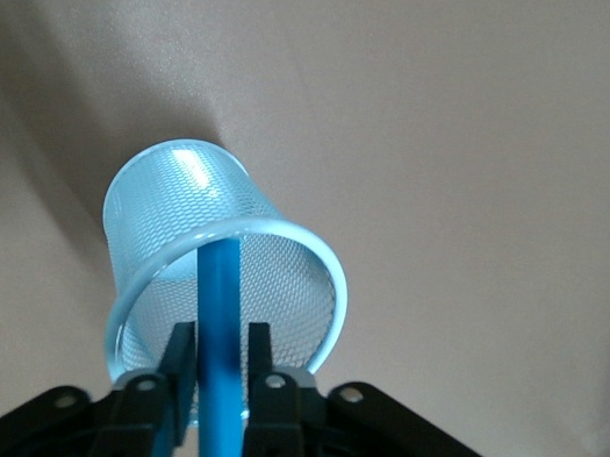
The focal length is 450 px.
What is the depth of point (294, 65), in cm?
23.4
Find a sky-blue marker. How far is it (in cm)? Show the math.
Pixel: (220, 293)
Endpoints: (197, 350), (239, 349)
Apparent span = sqrt((239 - 197)^2 + (350 - 349)^2) = 42 px
Actual span: about 1.4 cm
Depth = focal length * actual span / apparent span = 450 * 1.4 / 42 = 15.0 cm
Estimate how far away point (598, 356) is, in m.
0.46
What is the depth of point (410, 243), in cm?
31.0
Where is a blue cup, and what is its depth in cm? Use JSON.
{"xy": [162, 200], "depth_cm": 16.7}
